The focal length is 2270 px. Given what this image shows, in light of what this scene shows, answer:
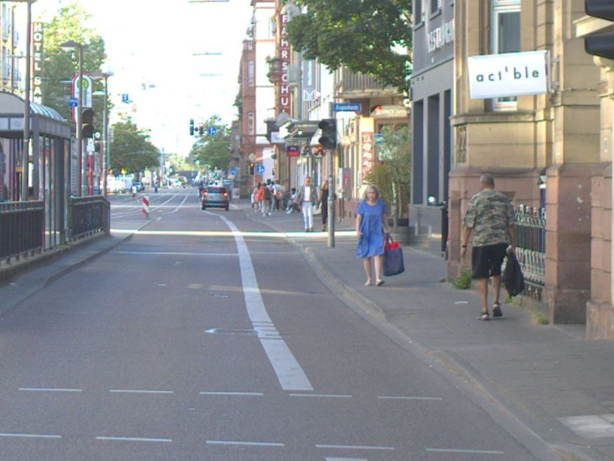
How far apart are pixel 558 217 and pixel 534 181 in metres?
1.19

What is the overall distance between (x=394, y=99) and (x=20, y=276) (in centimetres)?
3390

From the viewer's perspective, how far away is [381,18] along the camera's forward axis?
203 feet

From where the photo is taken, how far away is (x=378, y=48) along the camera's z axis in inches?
2419

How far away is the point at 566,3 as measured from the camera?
32826 millimetres

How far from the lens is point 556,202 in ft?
108

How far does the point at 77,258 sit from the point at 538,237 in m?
17.4

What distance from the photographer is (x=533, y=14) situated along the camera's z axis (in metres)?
36.7

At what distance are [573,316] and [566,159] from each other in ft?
22.2

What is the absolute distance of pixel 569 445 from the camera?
1531cm

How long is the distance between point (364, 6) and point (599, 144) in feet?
118

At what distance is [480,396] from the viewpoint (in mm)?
19056

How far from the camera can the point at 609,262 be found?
24.1 m

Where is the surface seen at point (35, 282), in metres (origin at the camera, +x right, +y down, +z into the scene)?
(-4.17, 0.80, 34.83)

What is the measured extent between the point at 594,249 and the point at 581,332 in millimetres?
964

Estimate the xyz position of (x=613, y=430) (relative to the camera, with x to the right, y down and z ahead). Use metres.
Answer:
(2.12, 1.38, 15.92)

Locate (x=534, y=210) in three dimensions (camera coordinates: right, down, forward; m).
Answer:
(3.34, -0.29, 33.59)

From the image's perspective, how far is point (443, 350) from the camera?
83.5ft
